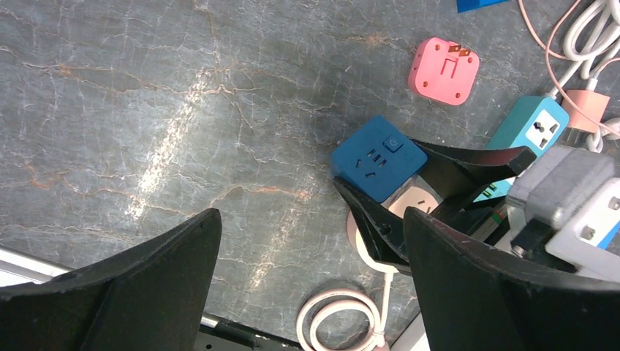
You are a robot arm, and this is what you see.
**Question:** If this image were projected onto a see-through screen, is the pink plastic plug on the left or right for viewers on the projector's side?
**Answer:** right

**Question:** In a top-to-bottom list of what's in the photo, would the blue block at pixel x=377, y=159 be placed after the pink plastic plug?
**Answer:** yes

